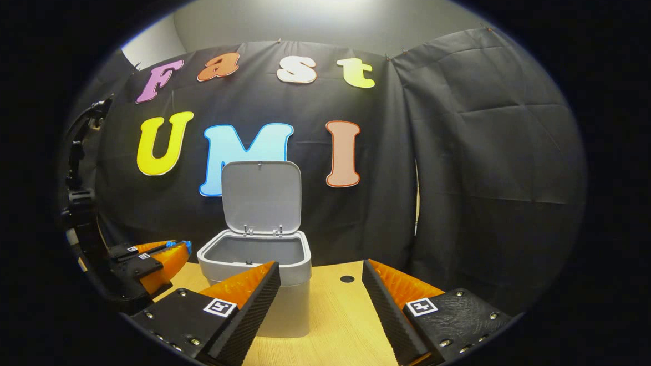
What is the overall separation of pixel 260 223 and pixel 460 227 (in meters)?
0.687

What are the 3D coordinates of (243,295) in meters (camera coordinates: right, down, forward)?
(-0.051, 0.079, 0.080)

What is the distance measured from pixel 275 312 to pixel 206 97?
848 millimetres

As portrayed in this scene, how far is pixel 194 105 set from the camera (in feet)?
1.707

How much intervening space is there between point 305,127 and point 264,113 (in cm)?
17.2

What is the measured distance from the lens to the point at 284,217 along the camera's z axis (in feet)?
1.325

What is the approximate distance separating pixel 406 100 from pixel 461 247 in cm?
79.0

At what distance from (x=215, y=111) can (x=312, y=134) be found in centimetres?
41.3

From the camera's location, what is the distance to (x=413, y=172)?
2.333 feet

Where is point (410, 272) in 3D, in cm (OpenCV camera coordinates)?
(41.4, 48.5, 68.6)

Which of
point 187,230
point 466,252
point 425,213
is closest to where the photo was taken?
point 466,252

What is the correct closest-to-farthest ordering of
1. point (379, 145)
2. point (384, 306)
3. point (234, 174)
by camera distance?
point (384, 306) → point (234, 174) → point (379, 145)

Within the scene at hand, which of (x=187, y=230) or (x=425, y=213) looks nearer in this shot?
(x=187, y=230)

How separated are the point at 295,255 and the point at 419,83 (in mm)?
963

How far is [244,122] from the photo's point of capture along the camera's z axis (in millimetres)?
576

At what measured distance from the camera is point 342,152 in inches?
27.04

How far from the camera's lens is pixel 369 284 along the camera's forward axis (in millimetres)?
118

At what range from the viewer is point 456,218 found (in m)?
0.530

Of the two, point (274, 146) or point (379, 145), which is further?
point (379, 145)

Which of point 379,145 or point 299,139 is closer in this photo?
point 299,139

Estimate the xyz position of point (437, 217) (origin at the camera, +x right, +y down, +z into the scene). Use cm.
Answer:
(45.5, 15.5, 60.4)

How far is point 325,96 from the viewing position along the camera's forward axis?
67.5 cm

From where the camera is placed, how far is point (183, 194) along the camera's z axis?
20.08 inches
